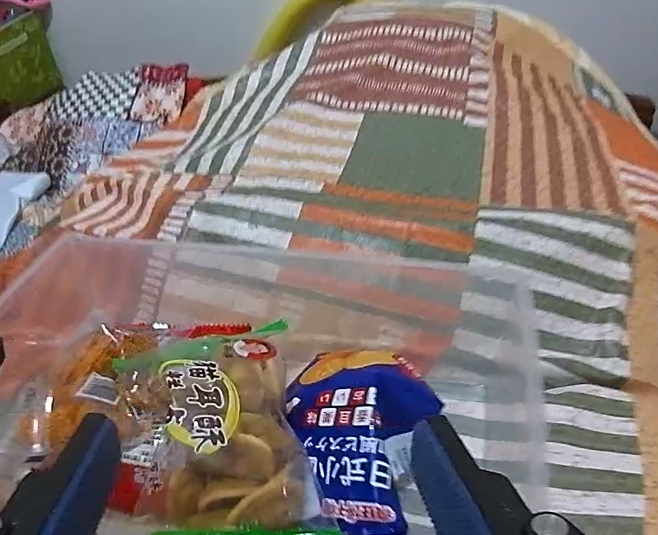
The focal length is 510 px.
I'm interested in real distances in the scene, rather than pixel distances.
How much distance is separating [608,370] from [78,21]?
1.82 meters

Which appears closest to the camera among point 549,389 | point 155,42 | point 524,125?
point 549,389

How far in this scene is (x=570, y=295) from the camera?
0.32 m

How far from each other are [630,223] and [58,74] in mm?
1853

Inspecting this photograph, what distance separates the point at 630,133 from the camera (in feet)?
1.56

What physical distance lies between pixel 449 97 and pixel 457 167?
0.319 ft

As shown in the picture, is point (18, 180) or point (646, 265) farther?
point (18, 180)

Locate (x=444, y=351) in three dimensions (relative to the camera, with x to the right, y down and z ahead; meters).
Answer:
(0.064, 0.045, 0.275)

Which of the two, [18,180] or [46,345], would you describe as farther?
[18,180]

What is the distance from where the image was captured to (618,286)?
318 millimetres

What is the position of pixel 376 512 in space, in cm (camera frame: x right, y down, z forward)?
(1.9, 8.7, 16.7)

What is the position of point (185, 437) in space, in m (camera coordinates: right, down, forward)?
(-0.049, 0.059, 0.164)

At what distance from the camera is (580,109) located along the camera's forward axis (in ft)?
1.58

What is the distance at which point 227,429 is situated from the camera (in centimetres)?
16.9

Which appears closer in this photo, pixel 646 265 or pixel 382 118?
pixel 646 265

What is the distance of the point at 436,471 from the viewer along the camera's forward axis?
3.90 inches

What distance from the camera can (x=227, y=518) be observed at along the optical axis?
0.16 meters

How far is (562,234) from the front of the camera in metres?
0.33

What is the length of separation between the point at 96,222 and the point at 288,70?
282 mm

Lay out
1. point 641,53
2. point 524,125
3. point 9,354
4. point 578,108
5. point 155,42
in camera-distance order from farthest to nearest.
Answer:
point 155,42
point 641,53
point 578,108
point 524,125
point 9,354

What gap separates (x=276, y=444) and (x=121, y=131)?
884 millimetres

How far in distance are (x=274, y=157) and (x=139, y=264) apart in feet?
0.61

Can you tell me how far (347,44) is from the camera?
538 mm
